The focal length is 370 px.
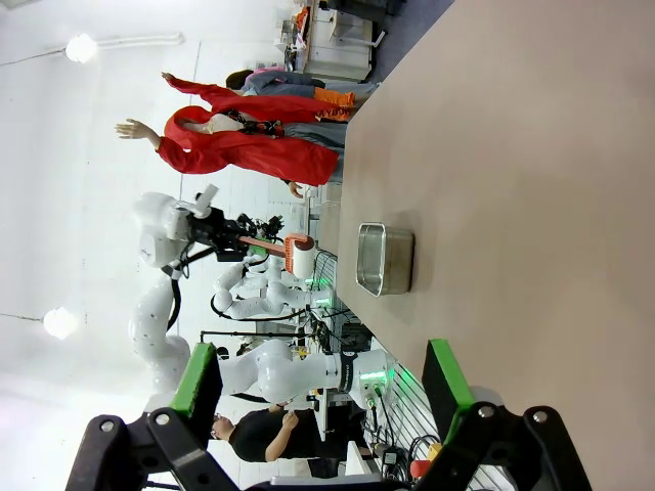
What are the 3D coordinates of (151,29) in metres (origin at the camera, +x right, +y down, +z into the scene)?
(-2.453, -3.078, 4.066)

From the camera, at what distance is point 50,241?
3948mm

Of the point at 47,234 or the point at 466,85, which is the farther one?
the point at 47,234

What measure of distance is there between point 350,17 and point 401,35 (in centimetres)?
103.9

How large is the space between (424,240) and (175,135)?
149.5cm

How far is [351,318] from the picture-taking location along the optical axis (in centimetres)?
225.8

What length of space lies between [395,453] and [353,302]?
0.450 metres

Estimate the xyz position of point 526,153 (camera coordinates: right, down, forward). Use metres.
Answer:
(0.200, -0.098, 0.329)

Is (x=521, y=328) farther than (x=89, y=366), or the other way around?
(x=89, y=366)

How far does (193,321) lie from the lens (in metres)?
4.416

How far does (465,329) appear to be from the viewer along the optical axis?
0.438m

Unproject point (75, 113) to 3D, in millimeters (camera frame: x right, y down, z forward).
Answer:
(-3460, -1885, 3960)

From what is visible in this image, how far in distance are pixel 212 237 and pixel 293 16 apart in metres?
4.890

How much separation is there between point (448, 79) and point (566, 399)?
0.454 m

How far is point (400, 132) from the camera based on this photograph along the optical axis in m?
0.705

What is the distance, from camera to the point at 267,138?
1.745 metres

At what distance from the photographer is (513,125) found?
0.349 meters

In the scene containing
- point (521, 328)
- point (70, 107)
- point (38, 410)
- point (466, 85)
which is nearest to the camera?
point (521, 328)

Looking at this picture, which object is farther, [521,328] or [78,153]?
[78,153]

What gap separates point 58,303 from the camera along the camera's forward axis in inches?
157.87

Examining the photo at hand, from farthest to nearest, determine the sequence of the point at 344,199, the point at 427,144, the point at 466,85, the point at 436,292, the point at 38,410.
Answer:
the point at 38,410, the point at 344,199, the point at 427,144, the point at 436,292, the point at 466,85

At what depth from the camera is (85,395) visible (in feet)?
13.248

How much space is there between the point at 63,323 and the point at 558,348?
212.44 inches
